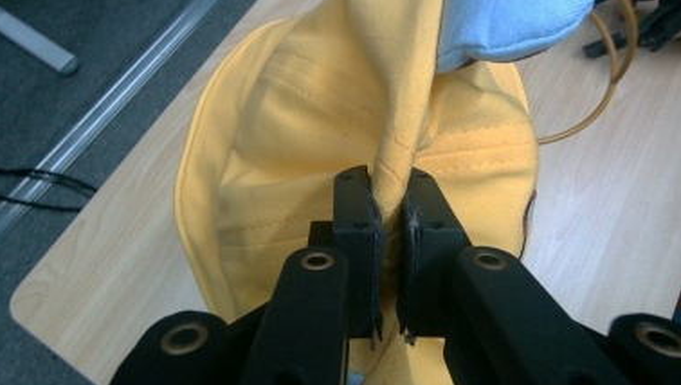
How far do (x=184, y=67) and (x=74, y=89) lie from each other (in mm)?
359

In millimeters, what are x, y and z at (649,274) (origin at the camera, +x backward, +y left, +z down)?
(-399, -320, 85)

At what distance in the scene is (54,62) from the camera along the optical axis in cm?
124.4

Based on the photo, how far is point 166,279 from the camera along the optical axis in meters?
0.42

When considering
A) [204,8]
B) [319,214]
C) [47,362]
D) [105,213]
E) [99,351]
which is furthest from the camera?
[204,8]

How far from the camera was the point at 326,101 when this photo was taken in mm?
147

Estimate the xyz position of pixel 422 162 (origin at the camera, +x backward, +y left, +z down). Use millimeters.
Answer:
(-133, -28, -10)

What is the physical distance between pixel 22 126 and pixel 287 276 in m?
1.52

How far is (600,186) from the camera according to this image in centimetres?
43.1

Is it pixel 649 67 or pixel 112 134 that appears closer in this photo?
pixel 649 67

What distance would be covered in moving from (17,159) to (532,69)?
140.3cm

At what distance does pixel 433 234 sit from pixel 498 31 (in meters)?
0.05

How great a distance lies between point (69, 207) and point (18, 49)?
63.1cm

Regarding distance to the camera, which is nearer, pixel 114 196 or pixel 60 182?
pixel 114 196

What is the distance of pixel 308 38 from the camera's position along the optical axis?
0.519 ft

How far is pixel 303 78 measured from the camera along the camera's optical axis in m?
0.15

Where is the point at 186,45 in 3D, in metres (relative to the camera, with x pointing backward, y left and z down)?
(-1.279, 0.506, -0.483)

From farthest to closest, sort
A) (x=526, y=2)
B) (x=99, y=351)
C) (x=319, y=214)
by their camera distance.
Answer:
(x=99, y=351), (x=319, y=214), (x=526, y=2)

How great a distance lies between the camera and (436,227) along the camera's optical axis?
8.2 centimetres

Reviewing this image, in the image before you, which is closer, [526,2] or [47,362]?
[526,2]

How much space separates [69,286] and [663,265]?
0.63m

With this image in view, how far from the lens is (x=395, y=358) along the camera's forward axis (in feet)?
0.32

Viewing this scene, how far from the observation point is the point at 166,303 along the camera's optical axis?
417 mm
